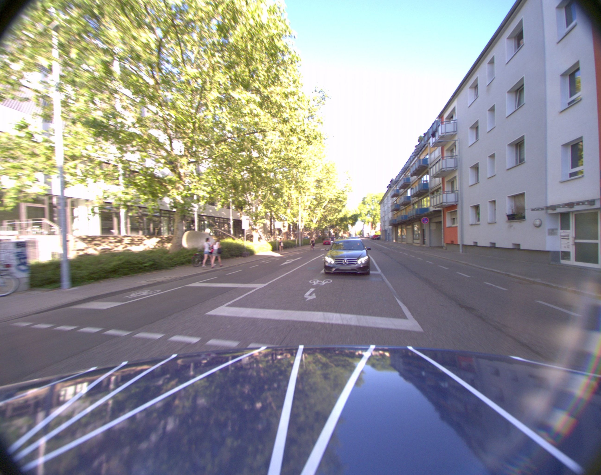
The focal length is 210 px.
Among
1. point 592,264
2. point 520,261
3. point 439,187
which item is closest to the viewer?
point 592,264

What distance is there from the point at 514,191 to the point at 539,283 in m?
6.23

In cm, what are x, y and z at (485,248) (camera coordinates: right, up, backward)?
(1185, -55, -1358)

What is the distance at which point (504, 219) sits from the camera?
11551mm

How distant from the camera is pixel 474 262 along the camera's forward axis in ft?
39.3

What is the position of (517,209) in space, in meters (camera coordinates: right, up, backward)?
(11.11, 1.58, -10.88)

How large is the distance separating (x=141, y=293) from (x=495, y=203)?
18627 millimetres

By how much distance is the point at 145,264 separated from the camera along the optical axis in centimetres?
984

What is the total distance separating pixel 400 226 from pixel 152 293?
135ft

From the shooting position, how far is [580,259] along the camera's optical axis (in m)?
8.49

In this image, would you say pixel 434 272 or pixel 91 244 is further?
pixel 91 244

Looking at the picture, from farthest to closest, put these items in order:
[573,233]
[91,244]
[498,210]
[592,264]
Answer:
[91,244] > [498,210] > [573,233] > [592,264]

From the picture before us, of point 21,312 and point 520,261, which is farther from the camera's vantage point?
point 520,261

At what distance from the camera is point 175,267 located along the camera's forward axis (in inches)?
455

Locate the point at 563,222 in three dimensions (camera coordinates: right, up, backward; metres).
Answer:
(10.92, 0.73, -8.81)

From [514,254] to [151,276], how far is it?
1829cm

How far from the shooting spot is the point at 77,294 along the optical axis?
6933 mm

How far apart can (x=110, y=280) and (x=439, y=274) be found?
13613 mm

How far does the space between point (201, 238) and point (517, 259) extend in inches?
733

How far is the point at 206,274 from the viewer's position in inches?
428

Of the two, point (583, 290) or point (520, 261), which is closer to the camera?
point (583, 290)

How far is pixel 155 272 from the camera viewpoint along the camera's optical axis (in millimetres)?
10406

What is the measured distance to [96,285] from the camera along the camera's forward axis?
7.95 m
